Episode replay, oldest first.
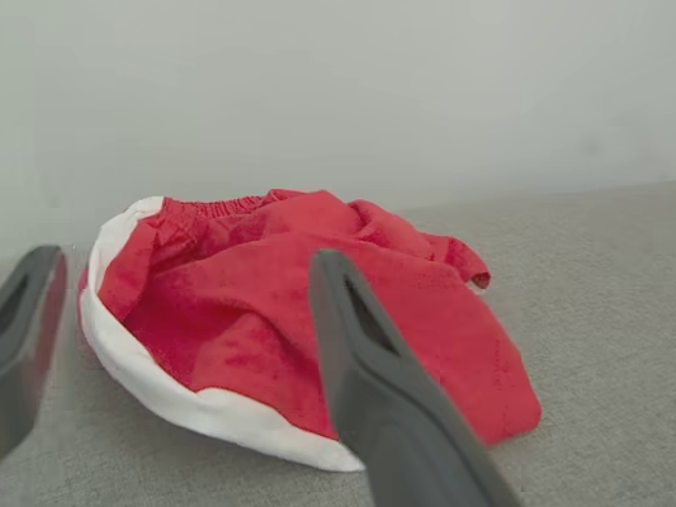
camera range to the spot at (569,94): 84.0 cm.
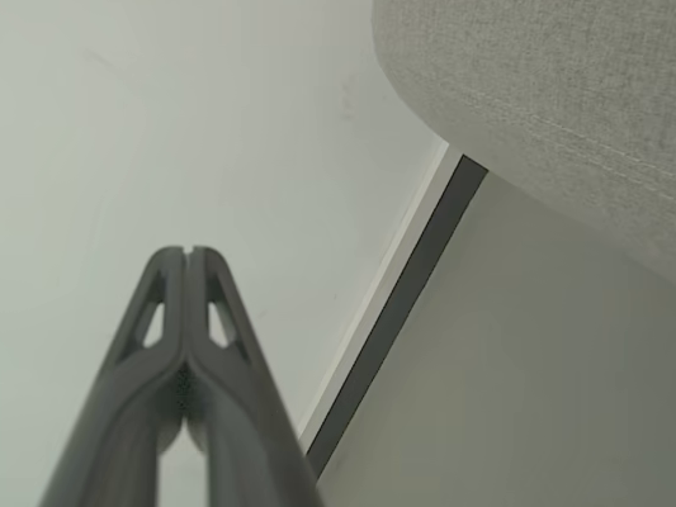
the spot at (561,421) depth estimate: 65.2 cm.
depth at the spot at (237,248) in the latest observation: 74.1 cm.
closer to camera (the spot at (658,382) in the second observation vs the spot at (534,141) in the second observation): The spot at (534,141) in the second observation.
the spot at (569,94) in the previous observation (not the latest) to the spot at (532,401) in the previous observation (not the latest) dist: 65.8 cm.
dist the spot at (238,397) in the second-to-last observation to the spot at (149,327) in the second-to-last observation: 5.3 cm.
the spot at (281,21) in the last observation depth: 64.4 cm.
